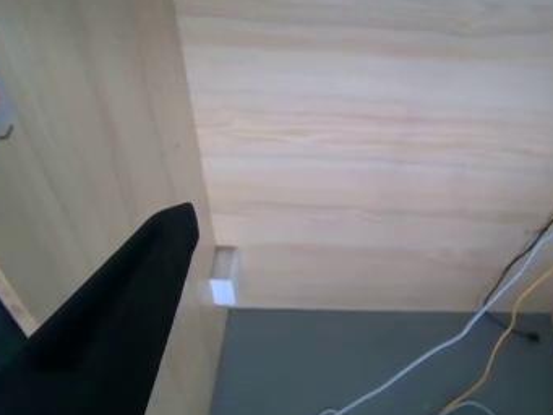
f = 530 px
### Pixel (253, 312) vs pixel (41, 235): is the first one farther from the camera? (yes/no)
yes

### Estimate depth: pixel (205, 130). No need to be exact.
0.84 metres

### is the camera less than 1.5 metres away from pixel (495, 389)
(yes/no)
yes

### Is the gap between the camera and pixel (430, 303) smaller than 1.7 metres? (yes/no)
yes

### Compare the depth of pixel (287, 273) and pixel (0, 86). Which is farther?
pixel (287, 273)

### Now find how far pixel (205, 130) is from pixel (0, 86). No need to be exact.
0.48 metres

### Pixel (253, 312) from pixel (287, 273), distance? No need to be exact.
0.13 metres

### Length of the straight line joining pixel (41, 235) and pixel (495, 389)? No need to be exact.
0.88 metres

